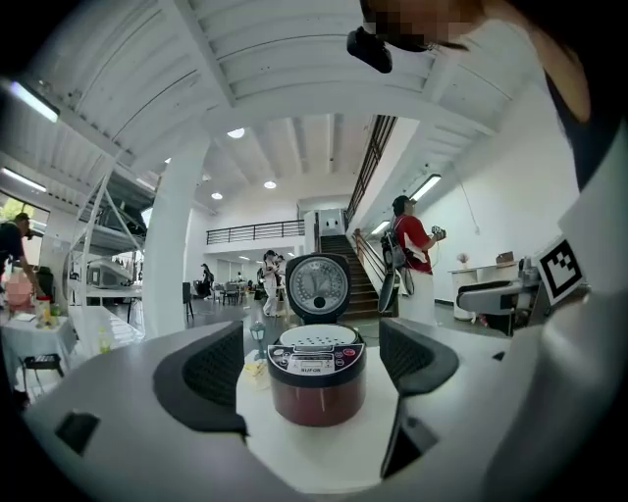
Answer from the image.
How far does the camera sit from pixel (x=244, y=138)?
4.08 m
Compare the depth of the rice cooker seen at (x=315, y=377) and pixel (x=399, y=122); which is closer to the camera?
the rice cooker seen at (x=315, y=377)
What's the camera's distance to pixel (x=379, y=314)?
2.48 m
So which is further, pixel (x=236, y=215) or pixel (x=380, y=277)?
pixel (x=236, y=215)
